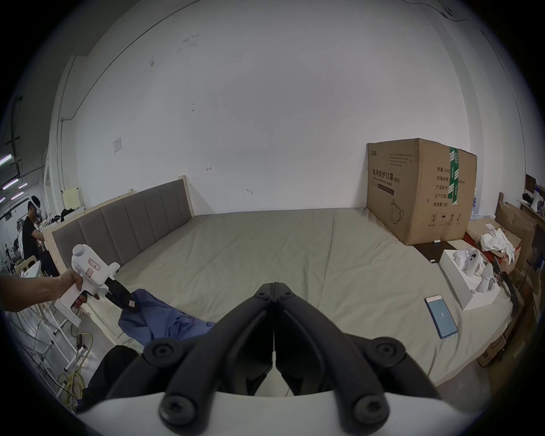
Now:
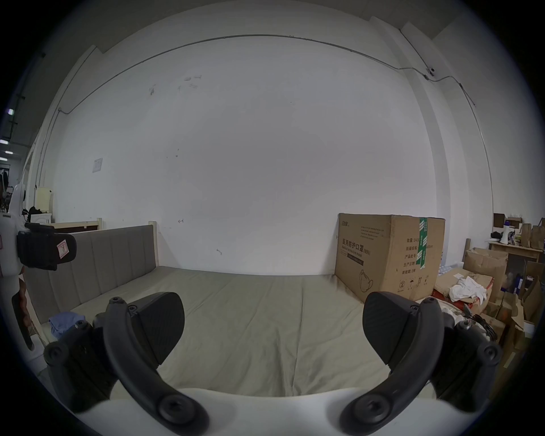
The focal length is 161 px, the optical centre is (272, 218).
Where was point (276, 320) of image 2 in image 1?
[306, 247]
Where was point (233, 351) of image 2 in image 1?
[262, 277]
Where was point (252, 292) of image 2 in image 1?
[284, 224]
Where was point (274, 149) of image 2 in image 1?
[290, 83]
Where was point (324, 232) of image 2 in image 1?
[354, 163]
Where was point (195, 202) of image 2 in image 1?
[219, 148]
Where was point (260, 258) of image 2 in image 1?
[290, 192]
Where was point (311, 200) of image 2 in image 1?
[336, 130]
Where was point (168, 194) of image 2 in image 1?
[192, 147]
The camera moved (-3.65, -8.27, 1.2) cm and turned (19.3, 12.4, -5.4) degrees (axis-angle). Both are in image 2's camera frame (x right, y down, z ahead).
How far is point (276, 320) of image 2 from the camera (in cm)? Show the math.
Same point in image 1: (306, 247)
Lens distortion: too large to triangulate
Depth ≈ 62.2 cm
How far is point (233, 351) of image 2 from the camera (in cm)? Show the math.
Same point in image 1: (262, 277)
Lens distortion: too large to triangulate
Depth ≈ 41.6 cm
